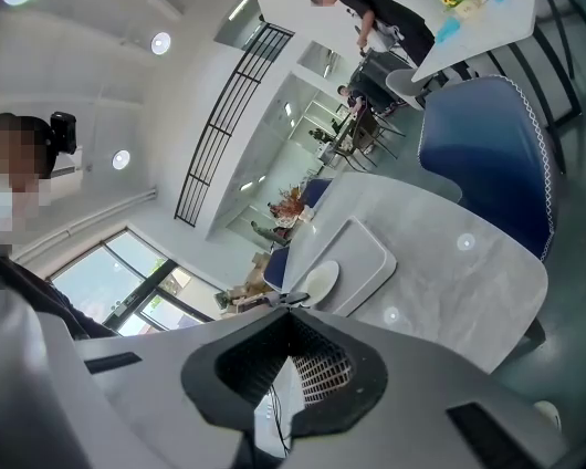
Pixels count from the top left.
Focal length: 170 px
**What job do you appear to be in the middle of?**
Handling tableware at a table

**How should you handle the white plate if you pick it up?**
Grip the rim gently and keep it level

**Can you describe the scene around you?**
You are at a pale marble-look table in a bright, high-ceilinged room, with a tray and a white plate in front of your gripper. Blue chairs stand around the table, and a few people are further back among other furniture. Large windows and a black railing are visible, and someone whose face is blurred is close by on the left.

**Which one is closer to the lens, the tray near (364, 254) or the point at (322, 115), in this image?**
The tray near (364, 254) is in front.

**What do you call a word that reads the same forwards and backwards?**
A palindrome

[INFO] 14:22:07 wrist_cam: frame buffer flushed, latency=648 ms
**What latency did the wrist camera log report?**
648 ms

